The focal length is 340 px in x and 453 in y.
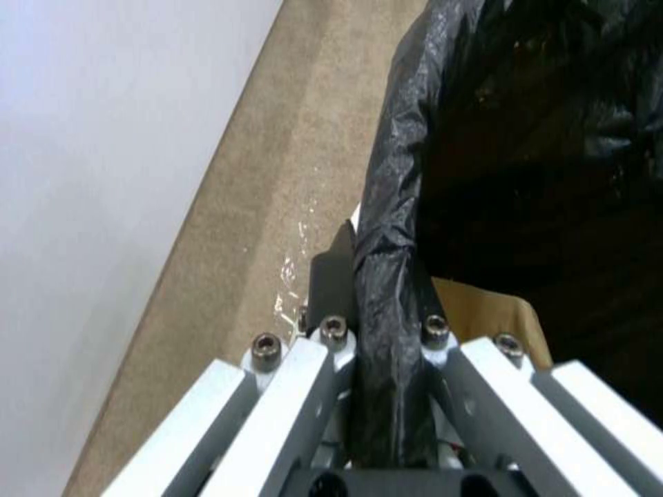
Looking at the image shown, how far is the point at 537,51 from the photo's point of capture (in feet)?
0.539

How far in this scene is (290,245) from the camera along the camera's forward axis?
597 millimetres

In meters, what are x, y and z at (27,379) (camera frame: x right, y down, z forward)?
(-0.309, 0.100, 0.341)

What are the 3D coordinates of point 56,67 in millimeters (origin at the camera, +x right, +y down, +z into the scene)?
(-262, -129, 320)

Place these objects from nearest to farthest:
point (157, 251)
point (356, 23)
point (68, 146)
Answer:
point (68, 146)
point (157, 251)
point (356, 23)

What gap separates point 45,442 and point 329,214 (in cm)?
45.5

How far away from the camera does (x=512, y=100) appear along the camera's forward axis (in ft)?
0.576

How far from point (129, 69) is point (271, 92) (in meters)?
0.389

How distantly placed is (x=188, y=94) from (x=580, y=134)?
1.742 ft

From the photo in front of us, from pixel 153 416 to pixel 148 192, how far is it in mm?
237

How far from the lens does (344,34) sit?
0.877 meters

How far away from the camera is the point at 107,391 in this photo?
464mm

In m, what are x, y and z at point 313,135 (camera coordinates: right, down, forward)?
(-0.041, -0.178, 0.716)

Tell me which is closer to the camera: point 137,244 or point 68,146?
point 68,146

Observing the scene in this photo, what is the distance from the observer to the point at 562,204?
0.700 ft

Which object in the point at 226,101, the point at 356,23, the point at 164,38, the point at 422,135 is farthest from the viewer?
the point at 356,23

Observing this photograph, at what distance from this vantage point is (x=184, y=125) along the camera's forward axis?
544 millimetres

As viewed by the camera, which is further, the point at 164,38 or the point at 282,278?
the point at 282,278

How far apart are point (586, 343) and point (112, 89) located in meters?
0.496

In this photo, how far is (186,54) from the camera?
1.711ft

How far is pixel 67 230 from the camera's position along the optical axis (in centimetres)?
35.9

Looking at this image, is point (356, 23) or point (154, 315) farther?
point (356, 23)

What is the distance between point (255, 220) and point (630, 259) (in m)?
0.521
